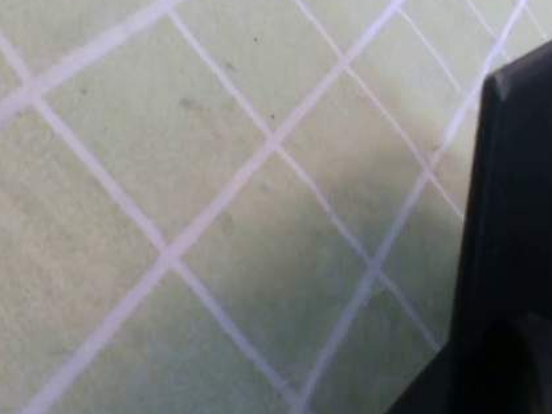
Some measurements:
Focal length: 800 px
Determine whether the spot at pixel <338, 274> is positioned farther from the camera than the spot at pixel <408, 176>. Reply YES or NO. NO
Determine whether the spot at pixel <389, 341> is positioned farther from the camera than the spot at pixel <19, 91>. Reply YES or NO. YES
Determine whether the spot at pixel <23, 165> is positioned farther from the camera than the spot at pixel <478, 44>. Reply YES or NO. NO
Checking: how far is the spot at pixel <481, 39> from my camera right now in meters? Number only. 0.297
